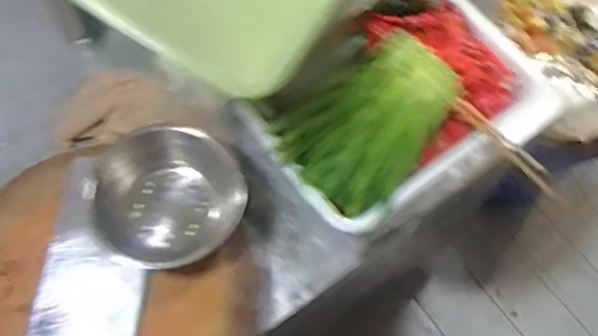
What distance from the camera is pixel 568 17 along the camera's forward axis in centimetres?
117.3

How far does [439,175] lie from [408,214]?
84 millimetres

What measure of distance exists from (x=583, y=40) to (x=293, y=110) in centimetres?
75.2

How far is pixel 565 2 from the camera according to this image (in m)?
1.181

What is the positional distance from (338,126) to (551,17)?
71.6cm

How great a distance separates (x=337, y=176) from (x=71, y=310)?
12.18 inches

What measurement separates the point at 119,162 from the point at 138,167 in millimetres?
21

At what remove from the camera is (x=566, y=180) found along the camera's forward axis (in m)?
1.504

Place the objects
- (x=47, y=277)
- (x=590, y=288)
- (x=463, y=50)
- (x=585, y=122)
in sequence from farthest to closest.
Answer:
1. (x=590, y=288)
2. (x=585, y=122)
3. (x=463, y=50)
4. (x=47, y=277)

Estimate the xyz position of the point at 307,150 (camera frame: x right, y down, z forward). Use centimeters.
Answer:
(0.9, -1.8, 64.5)

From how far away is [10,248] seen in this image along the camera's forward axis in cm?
67.3

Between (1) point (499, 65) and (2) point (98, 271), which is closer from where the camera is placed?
(2) point (98, 271)

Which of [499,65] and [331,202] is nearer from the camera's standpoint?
[331,202]

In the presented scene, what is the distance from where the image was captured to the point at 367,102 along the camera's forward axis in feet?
2.130

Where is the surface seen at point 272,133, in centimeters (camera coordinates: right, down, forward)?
(-2.9, -3.8, 66.3)

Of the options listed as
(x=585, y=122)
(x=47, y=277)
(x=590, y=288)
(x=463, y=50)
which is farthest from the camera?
(x=590, y=288)

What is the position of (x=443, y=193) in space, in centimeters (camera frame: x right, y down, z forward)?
(17.4, 3.0, 73.2)

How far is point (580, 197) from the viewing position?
58.95 inches

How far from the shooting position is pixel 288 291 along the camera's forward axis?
2.242 ft

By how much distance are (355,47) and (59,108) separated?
37.3 cm

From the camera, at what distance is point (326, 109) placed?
2.136 ft

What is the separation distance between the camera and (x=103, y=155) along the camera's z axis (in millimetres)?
682

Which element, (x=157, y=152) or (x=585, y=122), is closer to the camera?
(x=157, y=152)
